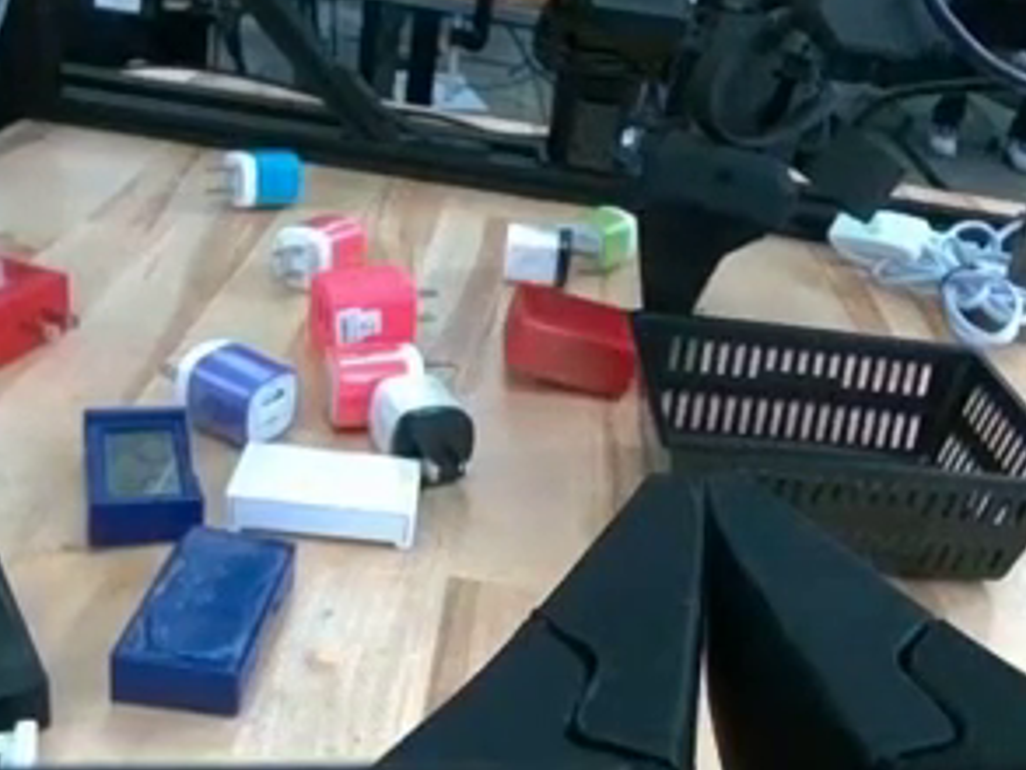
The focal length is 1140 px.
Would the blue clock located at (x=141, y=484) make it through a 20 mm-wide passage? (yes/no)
no
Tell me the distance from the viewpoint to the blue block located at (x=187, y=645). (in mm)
approx. 305 mm
